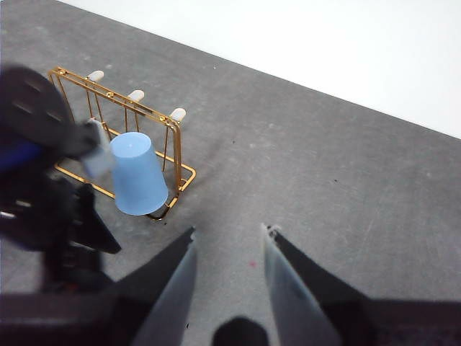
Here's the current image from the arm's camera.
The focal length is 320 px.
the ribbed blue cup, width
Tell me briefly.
My estimate is 7.0 cm.
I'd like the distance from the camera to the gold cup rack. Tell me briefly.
46.6 cm from the camera.
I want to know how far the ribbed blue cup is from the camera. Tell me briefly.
The depth is 44.9 cm.
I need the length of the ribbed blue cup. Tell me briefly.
Probably 12.5 cm.
